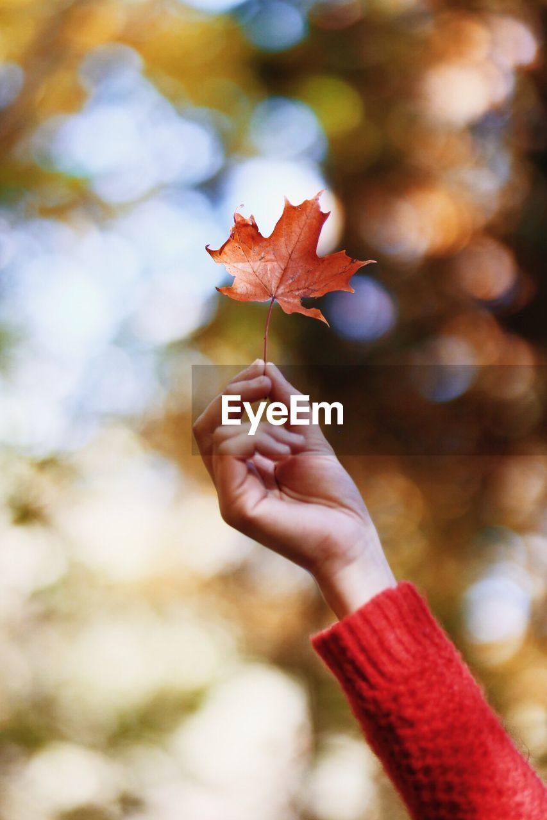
measured depth of the ribbed cuff: 0.494 m.
the ribbed cuff width (real): 0.081 m.
